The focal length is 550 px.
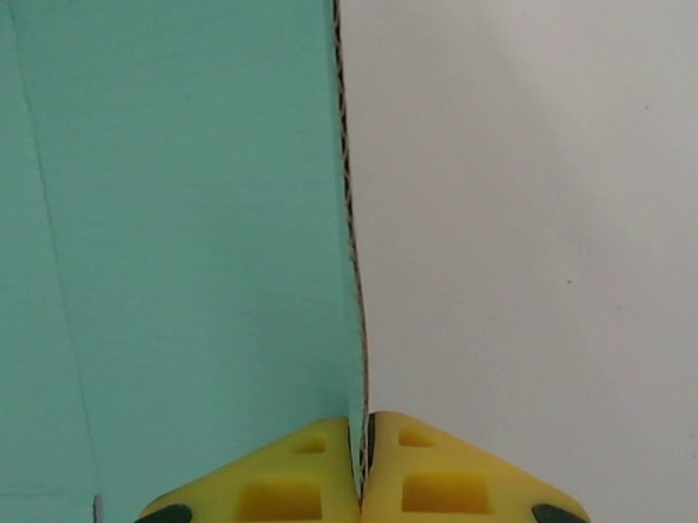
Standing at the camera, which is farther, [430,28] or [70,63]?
[430,28]

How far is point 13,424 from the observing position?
196 mm

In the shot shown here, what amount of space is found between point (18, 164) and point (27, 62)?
0.129 feet

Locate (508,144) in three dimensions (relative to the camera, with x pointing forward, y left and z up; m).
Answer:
(0.260, -0.077, 0.056)

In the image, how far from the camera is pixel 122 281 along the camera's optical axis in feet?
0.67

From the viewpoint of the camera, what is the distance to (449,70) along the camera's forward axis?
262 millimetres

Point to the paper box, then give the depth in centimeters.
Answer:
(158, 213), 20.2 centimeters

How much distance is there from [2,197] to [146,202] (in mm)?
54

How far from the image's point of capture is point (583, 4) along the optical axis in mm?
281

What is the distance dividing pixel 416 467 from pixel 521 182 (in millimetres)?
208

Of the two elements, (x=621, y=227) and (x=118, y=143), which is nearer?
(x=118, y=143)

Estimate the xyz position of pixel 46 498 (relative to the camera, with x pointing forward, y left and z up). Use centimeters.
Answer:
(19.4, 10.6, -8.3)

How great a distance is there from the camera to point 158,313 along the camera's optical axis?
7.98 inches

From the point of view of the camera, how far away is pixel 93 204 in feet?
0.67

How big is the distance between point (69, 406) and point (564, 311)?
0.21 meters

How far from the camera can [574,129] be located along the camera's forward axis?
26.8 centimetres

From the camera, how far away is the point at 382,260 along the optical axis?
0.24 meters

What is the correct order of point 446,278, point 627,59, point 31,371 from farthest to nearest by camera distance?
point 627,59, point 446,278, point 31,371
